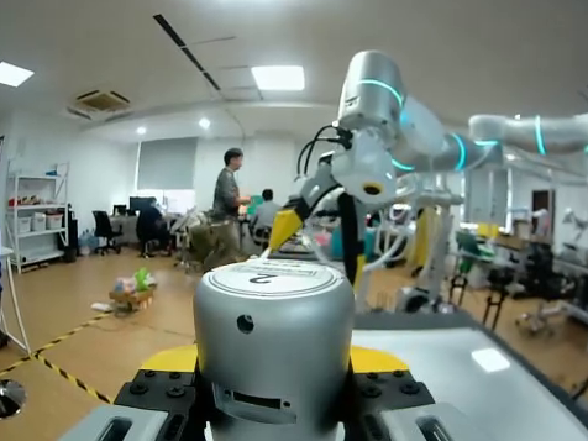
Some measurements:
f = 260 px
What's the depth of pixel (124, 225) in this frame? 448 cm
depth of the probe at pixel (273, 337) 6 cm
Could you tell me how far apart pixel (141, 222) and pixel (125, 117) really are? 196 cm
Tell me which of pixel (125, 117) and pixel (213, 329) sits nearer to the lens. pixel (213, 329)
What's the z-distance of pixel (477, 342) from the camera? 42 cm
